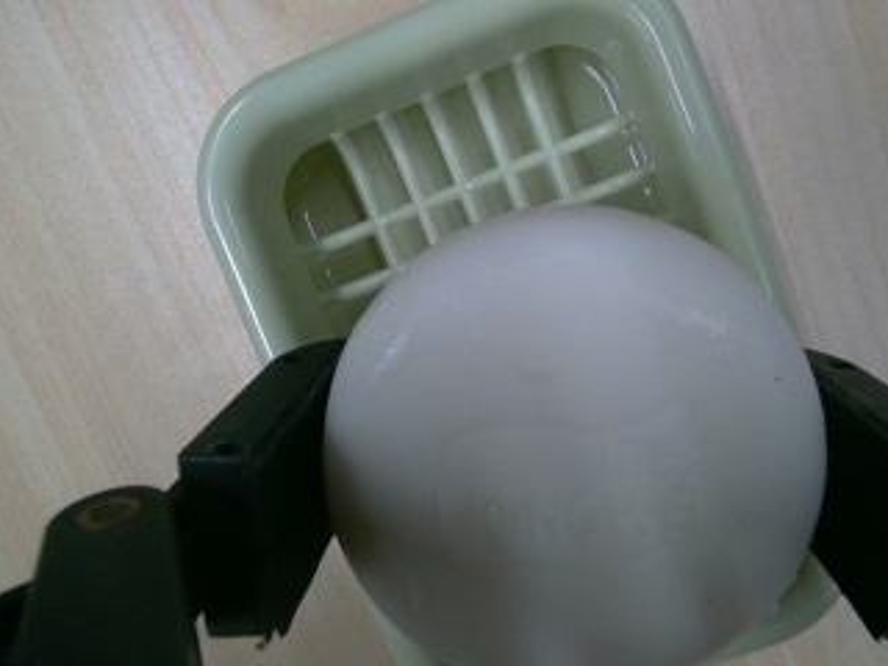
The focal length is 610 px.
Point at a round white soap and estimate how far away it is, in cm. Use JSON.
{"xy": [575, 417], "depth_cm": 6.5}
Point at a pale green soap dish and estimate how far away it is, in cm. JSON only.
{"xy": [498, 106], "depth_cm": 10.7}
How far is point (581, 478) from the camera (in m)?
0.066
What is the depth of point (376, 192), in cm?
11.3
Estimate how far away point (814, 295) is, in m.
0.129
